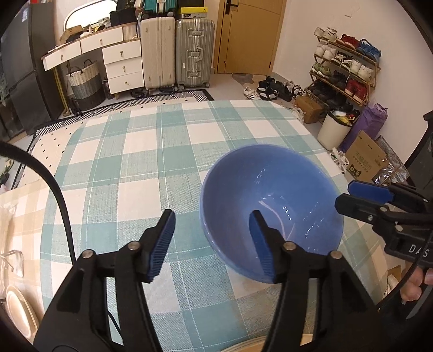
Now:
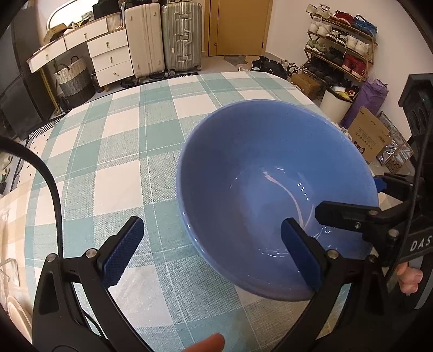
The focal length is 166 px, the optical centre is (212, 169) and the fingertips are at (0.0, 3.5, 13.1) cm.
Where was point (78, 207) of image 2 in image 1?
[102, 213]
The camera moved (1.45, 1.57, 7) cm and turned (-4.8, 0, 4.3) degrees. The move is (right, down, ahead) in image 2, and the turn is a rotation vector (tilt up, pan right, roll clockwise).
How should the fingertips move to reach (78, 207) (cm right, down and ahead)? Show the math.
In image 1: (102, 213)
Lens distortion: too large to triangulate
Depth ≈ 21.4 cm
Right of the camera ≈ -23.4 cm
Down from the camera ≈ 6.6 cm
From the fingertips = (right, down, depth) - fingertips = (-23.4, 6.6, 21.4) - (0.0, 3.5, 13.1) = (-23.4, 3.1, 8.3) cm
Would closing now pinch that exact spot? no
